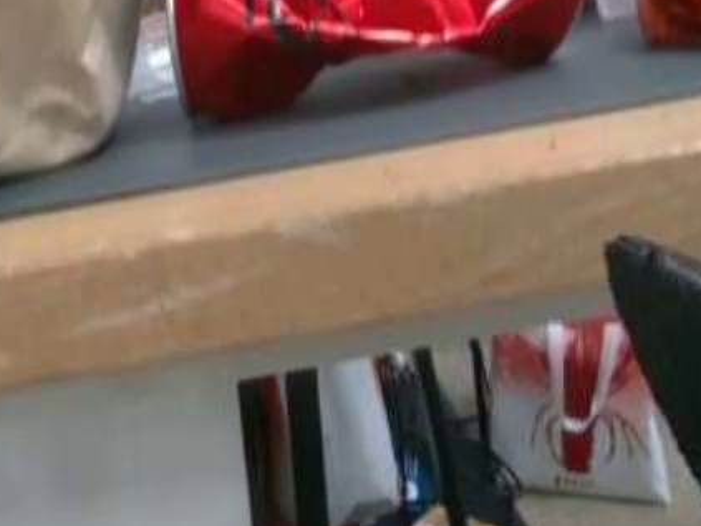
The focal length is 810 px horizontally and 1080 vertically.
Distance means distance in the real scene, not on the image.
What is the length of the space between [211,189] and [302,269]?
0.110 ft

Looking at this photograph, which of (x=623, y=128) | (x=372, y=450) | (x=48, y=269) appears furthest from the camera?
(x=372, y=450)

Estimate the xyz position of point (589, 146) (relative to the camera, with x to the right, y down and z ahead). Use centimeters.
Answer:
(5.1, -1.9, 18.9)

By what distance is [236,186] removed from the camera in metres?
0.191

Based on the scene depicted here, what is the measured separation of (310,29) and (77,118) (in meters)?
0.069

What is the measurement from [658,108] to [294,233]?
0.097 metres

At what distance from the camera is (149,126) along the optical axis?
257mm

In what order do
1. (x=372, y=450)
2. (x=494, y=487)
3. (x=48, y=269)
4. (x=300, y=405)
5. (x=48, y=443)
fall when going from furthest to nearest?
1. (x=494, y=487)
2. (x=372, y=450)
3. (x=300, y=405)
4. (x=48, y=443)
5. (x=48, y=269)

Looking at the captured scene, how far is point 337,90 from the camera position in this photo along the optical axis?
268mm

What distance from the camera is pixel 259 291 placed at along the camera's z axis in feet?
0.558

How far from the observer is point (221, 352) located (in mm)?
172

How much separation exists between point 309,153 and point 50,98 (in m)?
0.071

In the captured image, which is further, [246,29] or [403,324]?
[246,29]

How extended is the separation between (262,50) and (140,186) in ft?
0.179

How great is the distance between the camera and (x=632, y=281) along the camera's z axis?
122 mm

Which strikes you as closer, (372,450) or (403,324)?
(403,324)

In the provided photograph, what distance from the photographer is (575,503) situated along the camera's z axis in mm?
1484

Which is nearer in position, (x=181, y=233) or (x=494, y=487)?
(x=181, y=233)

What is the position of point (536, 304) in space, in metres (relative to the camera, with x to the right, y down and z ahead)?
(0.039, 0.007, 0.185)

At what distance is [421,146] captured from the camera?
0.668ft

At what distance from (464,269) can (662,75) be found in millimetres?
92

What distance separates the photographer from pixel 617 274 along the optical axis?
4.97 inches

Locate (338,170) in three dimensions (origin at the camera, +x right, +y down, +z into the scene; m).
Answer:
(-0.003, -0.016, 0.192)
